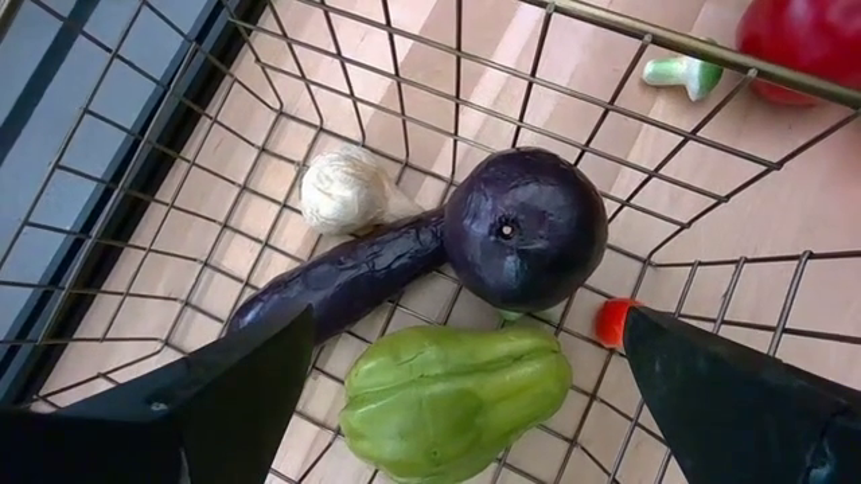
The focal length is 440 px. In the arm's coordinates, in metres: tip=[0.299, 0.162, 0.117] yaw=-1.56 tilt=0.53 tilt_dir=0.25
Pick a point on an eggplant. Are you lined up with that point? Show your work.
Eggplant: at (337, 281)
Going straight down, the gripper lands at: (487, 321)
Offset right in the image ≈ -0.070 m
Offset up in the image ≈ 0.019 m
Image right, in the arm's axes = (cos(yaw), sin(yaw)) = (cos(-1.56), sin(-1.56)) = (0.011, -1.000)
Image up, in the arm's axes = (-sin(yaw), cos(yaw)) = (1.000, 0.011)
Move = offset right × image right + offset up × image up = -0.070 × (0.011, -1.000) + 0.019 × (1.000, 0.011) = (0.018, 0.070) m
Target = tip + move = (0.299, 0.162) + (0.018, 0.070) = (0.317, 0.232) m
Distance to move = √(0.018² + 0.070²) = 0.072 m
Lined up (within 0.02 m)? 0.072 ≥ 0.02, so no
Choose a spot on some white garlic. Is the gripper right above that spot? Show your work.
White garlic: at (342, 188)
Going straight down, the gripper lands at: (487, 321)
Offset right in the image ≈ -0.067 m
Offset up in the image ≈ 0.063 m
Image right, in the arm's axes = (cos(yaw), sin(yaw)) = (cos(-1.56), sin(-1.56)) = (0.011, -1.000)
Image up, in the arm's axes = (-sin(yaw), cos(yaw)) = (1.000, 0.011)
Move = offset right × image right + offset up × image up = -0.067 × (0.011, -1.000) + 0.063 × (1.000, 0.011) = (0.062, 0.068) m
Target = tip + move = (0.299, 0.162) + (0.062, 0.068) = (0.361, 0.230) m
Distance to move = √(0.062² + 0.068²) = 0.092 m
Lined up (within 0.02 m)? 0.092 ≥ 0.02, so no
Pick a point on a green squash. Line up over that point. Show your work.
Green squash: at (451, 395)
Going straight down, the gripper lands at: (487, 321)
Offset right in the image ≈ -0.014 m
Offset up in the image ≈ -0.030 m
Image right, in the arm's axes = (cos(yaw), sin(yaw)) = (cos(-1.56), sin(-1.56)) = (0.011, -1.000)
Image up, in the arm's axes = (-sin(yaw), cos(yaw)) = (1.000, 0.011)
Move = offset right × image right + offset up × image up = -0.014 × (0.011, -1.000) + (-0.030) × (1.000, 0.011) = (-0.030, 0.014) m
Target = tip + move = (0.299, 0.162) + (-0.030, 0.014) = (0.269, 0.176) m
Distance to move = √((-0.030)² + 0.014²) = 0.033 m
Lined up before the move (within 0.02 m)? 0.033 ≥ 0.02, so no
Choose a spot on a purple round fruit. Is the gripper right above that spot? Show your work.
Purple round fruit: at (523, 230)
Going straight down, the gripper lands at: (487, 321)
Offset right in the image ≈ 0.016 m
Offset up in the image ≈ 0.034 m
Image right, in the arm's axes = (cos(yaw), sin(yaw)) = (cos(-1.56), sin(-1.56)) = (0.011, -1.000)
Image up, in the arm's axes = (-sin(yaw), cos(yaw)) = (1.000, 0.011)
Move = offset right × image right + offset up × image up = 0.016 × (0.011, -1.000) + 0.034 × (1.000, 0.011) = (0.034, -0.016) m
Target = tip + move = (0.299, 0.162) + (0.034, -0.016) = (0.333, 0.146) m
Distance to move = √(0.034² + (-0.016)²) = 0.038 m
Lined up (within 0.02 m)? 0.038 ≥ 0.02, so no
